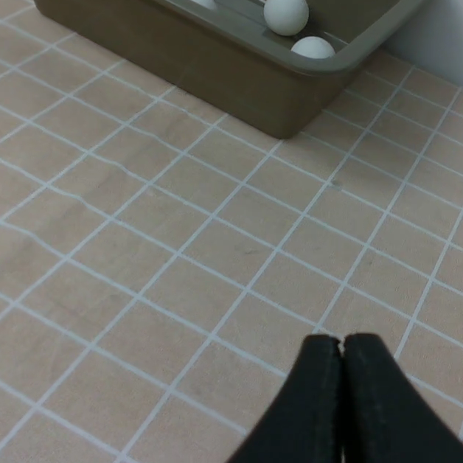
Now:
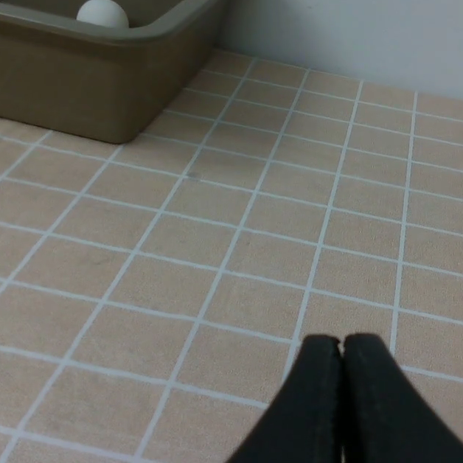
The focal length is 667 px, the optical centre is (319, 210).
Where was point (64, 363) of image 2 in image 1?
[211, 337]
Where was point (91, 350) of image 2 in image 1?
[232, 331]
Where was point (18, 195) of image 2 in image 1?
[193, 173]
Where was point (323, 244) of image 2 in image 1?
[434, 278]
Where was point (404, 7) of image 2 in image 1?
out of view
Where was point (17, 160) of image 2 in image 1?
[197, 138]
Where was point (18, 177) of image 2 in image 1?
[196, 155]
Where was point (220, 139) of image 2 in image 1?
[366, 151]
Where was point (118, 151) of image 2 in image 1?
[278, 145]
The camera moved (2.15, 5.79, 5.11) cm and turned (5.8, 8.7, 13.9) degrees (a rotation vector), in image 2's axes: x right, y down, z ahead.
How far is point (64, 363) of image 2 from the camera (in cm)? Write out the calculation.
Match in image 1: (211, 337)
Lens distortion: small
With the camera's turn undone = (211, 337) rotated by (-5.8, -8.7, -13.9) degrees = (145, 450)
Disparity in y = 450 - 363 = 87 px
Pixels from centre = 450 - 210 = 240 px
Depth = (focal length * move down - pixels from centre * move ahead) / disparity = (667 * 5.79 - 240 * 5.11) / 87 = (3861.93 - 1226.4) / 87 = 2635.53 / 87 = 30.3 cm
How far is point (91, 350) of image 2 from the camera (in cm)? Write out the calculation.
Match in image 1: (232, 331)
Lens distortion: small
With the camera's turn undone = (232, 331) rotated by (-5.8, -8.7, -13.9) degrees = (166, 438)
Disparity in y = 438 - 350 = 88 px
Pixels from centre = 438 - 210 = 228 px
Depth = (focal length * move down - pixels from centre * move ahead) / disparity = (667 * 5.79 - 228 * 5.11) / 88 = (3861.93 - 1165.08) / 88 = 2696.85 / 88 = 30.6 cm
